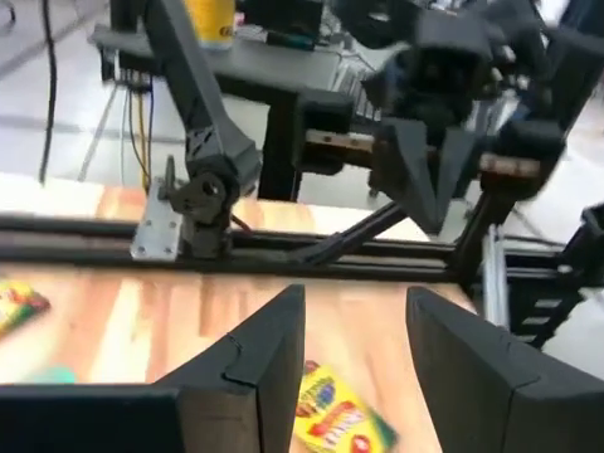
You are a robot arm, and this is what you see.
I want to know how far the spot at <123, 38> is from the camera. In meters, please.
0.778 meters.

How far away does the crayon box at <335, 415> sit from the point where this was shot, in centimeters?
37.9 centimeters.

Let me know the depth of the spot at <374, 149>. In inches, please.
11.4 inches.

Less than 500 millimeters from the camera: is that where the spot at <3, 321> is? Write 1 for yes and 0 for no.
1

